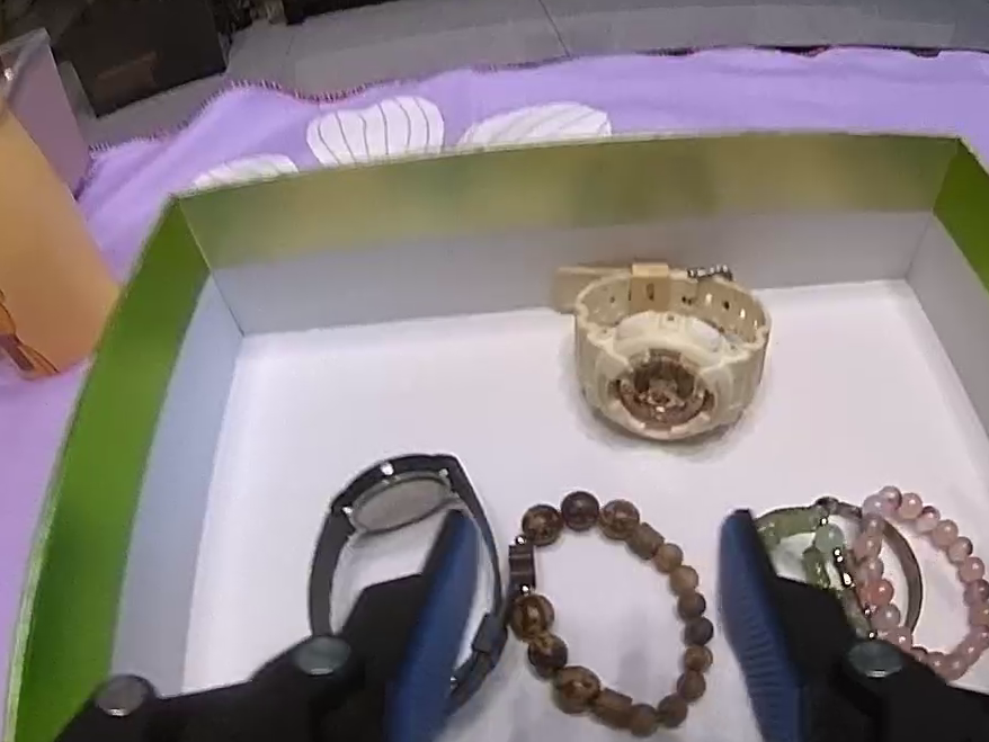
Would a robot be mistaken if it reported that the cream watch at <673, 343> appears right of the black watch at <403, 491> in the camera image? -> no
If you pan a magnifier downward starting at the photo's top edge, which of the cream watch at <673, 343> or the black watch at <403, 491> does it pass over first? -> the cream watch
Which side of the photo, top or bottom, should a crop start from so that the cream watch at <673, 343> disappears before the black watch at <403, 491>? -> top
Which direction word would guide someone correctly about where the black watch at <403, 491> is relative to the cream watch at <673, 343>, left or right? -> left
